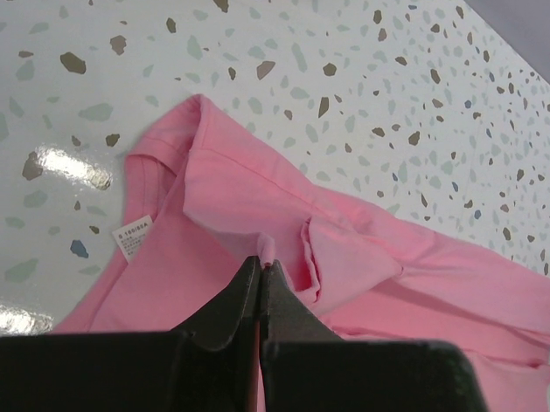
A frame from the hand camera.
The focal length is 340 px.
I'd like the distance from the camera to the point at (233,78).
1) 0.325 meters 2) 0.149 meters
1)
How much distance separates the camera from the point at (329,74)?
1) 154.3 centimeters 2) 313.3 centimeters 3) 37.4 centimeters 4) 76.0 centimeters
3)
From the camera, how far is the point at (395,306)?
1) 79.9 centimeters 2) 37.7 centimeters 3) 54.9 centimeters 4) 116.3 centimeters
2)
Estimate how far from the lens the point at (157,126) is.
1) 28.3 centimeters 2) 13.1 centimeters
1)
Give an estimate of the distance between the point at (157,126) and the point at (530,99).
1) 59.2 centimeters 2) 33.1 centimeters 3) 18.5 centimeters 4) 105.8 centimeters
1)
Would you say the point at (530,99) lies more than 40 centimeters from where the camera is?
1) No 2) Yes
2)
